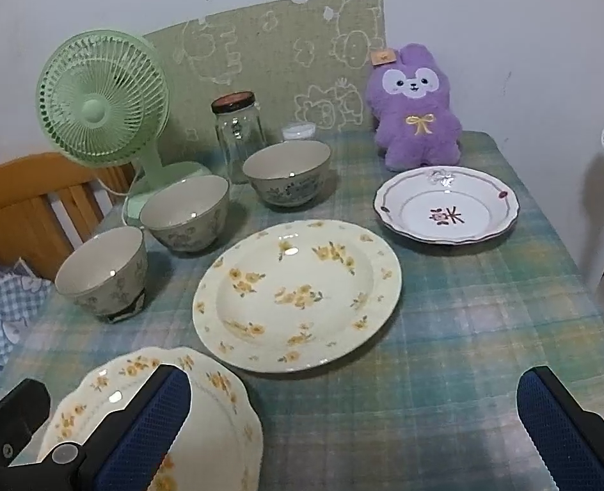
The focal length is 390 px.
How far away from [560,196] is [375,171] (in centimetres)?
46.7

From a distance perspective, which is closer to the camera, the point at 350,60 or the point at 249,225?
the point at 249,225

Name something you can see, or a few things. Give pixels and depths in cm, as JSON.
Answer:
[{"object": "red motif", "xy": [450, 214], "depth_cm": 46.0}, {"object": "table", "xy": [420, 426], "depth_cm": 26.3}, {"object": "purple plush toy", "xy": [417, 109], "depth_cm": 54.5}, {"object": "round yellow-flower plate", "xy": [299, 295], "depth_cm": 39.8}]

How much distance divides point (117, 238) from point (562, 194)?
846mm

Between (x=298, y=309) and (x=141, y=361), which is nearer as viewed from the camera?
(x=141, y=361)

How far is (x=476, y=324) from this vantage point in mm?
326

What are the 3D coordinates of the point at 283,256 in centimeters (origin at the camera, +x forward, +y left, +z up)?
(43.9, 2.0, -1.2)

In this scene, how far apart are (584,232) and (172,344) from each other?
2.955 feet

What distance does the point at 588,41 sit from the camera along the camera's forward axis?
20.42 inches

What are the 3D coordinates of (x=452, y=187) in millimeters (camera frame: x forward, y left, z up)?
(493, -198, 79)

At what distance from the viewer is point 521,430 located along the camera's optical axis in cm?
23.6

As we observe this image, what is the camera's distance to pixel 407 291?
1.242 ft

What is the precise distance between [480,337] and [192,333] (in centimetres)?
28.1

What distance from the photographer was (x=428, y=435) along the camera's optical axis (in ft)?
0.839

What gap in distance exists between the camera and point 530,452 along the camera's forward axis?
0.722ft

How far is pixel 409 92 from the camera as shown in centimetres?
54.9

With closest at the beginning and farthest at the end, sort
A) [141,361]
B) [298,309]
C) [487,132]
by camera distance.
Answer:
[141,361]
[298,309]
[487,132]

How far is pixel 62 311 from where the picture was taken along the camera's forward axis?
46.5cm
